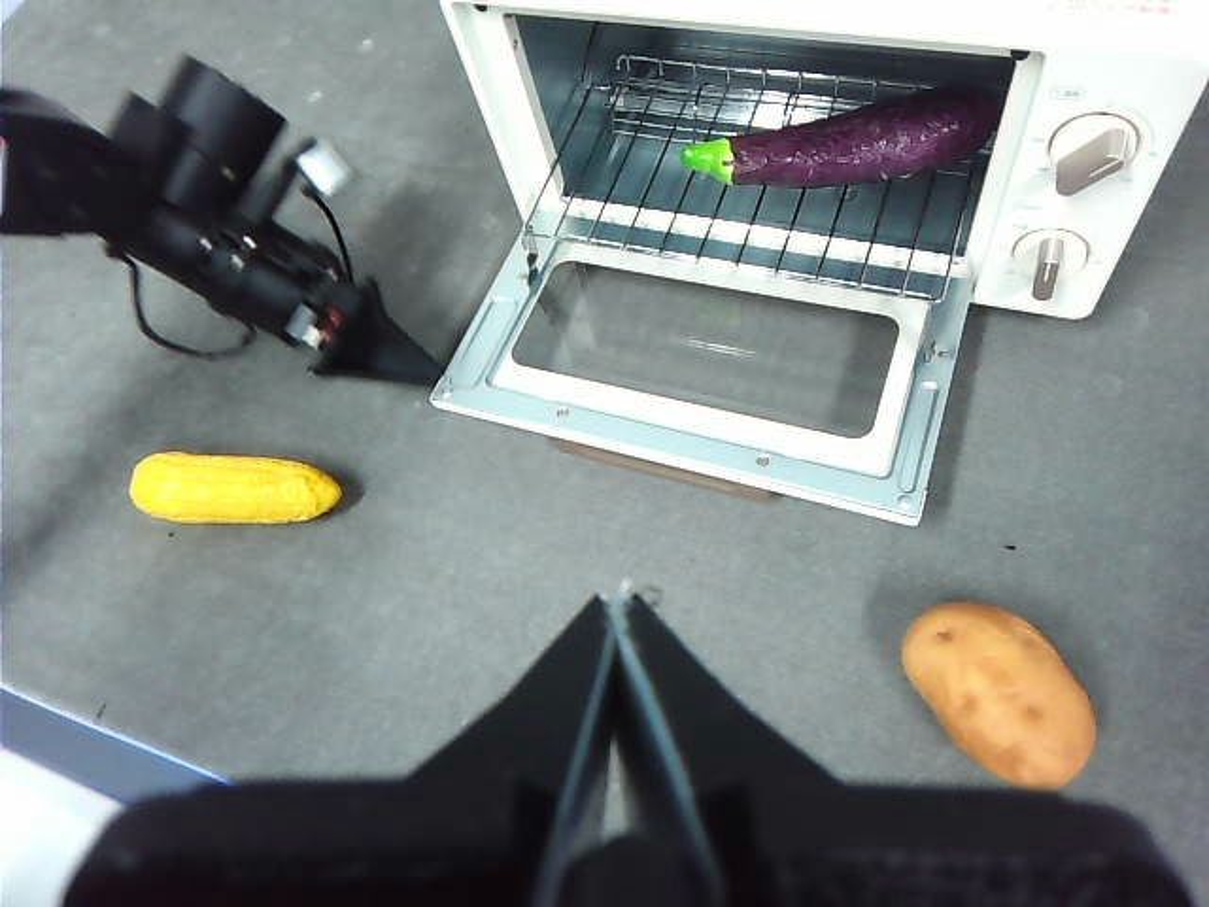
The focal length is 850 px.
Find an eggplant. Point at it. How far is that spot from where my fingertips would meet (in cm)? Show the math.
Where the fingertips would meet: pixel (618, 615), depth: about 13.4 cm
Eggplant: pixel (900, 136), depth: about 46.2 cm
Forward = object depth - fingertip depth = 46.2 - 13.4 = 32.8 cm
Right of the fingertips: about 15.1 cm
Down from the fingertips: about -19.5 cm
Distance = sqrt(forward^2 + right^2 + down^2) = sqrt(32.8^2 + 15.1^2 + (-19.5)^2) = 41.0 cm
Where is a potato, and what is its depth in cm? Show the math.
Location: (992, 679)
Edges: (949, 731), (1057, 652)
Span in pixels = sqrt((1057 - 949)^2 + (731 - 652)^2) = 134 px
Real span: about 6.1 cm
Depth = focal length * real span / span in pixels = 850 * 6.1 / 134 = 38.7 cm
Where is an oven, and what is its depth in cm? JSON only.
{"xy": [749, 335], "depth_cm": 55.9}
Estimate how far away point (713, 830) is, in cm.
6.9
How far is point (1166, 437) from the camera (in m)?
0.481
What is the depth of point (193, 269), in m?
0.469
